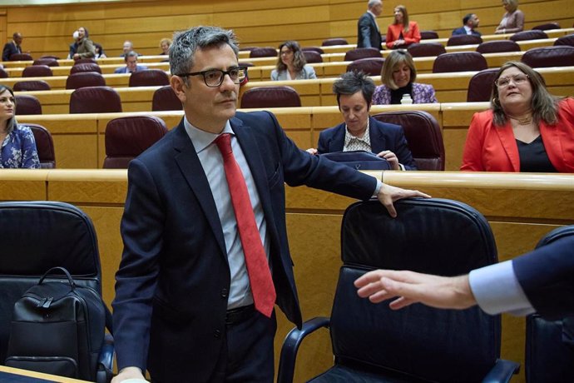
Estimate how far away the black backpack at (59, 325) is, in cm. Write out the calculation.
Edge pixels: (58, 267), (59, 376)
Real size ≈ 21.9 cm
Size in pixels = sqrt((59 - 58)^2 + (376 - 267)^2) = 109 px
Focal length ≈ 580 px
Distance from the camera = focal length * real size / size in pixels = 580 * 21.9 / 109 = 116.5 cm
